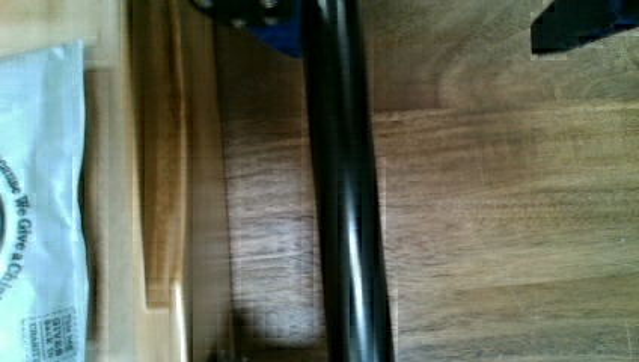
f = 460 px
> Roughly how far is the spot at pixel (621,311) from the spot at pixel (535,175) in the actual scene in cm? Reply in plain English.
I'd say 7.7 cm.
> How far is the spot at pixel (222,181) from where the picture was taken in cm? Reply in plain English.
Close to 21.0 cm.
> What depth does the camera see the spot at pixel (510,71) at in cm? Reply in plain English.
It's roughly 23.0 cm from the lens.
